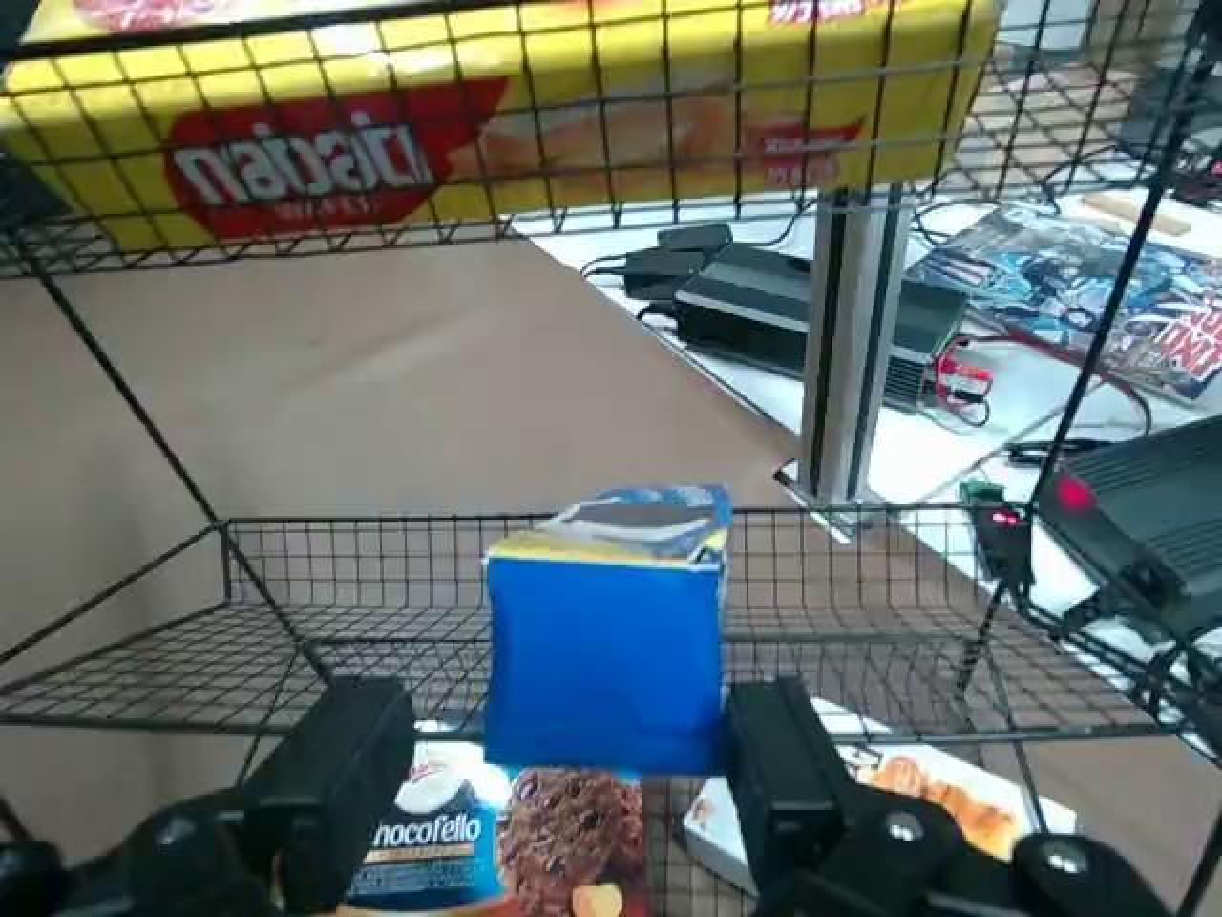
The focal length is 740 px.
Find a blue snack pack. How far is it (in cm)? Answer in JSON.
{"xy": [608, 593], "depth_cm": 17.1}
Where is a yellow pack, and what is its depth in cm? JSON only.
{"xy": [489, 113], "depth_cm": 14.1}
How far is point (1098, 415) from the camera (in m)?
0.611
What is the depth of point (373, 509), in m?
0.620
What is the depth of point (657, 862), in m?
0.390
